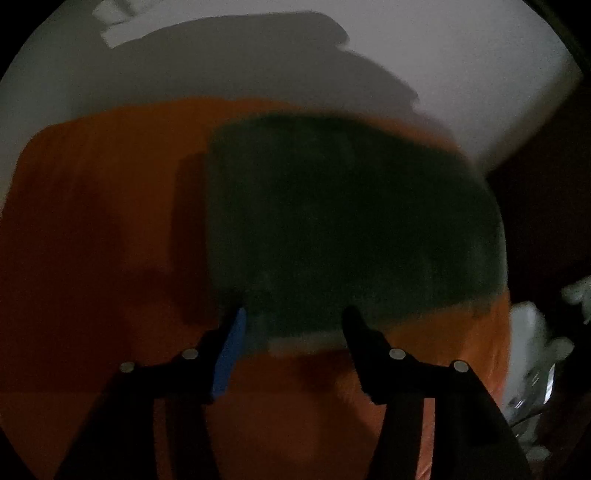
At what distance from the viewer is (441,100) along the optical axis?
1.455 feet

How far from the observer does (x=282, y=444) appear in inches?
8.50

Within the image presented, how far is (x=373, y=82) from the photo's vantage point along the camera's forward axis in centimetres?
42.5

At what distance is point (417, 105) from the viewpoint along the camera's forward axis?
0.48 metres

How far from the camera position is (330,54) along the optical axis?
0.36 meters

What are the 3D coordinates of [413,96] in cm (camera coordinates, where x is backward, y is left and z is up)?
(-45.2, -32.2, 41.1)

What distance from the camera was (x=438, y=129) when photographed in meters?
0.55

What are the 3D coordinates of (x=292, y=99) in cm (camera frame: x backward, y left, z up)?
(-47.6, 0.5, 36.9)

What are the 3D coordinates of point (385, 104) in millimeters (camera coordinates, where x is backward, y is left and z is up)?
(-487, -244, 389)

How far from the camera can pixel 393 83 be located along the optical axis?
1.372 feet

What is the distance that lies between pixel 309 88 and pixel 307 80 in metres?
0.03

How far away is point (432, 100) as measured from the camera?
0.45 m

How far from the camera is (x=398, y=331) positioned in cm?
29.2
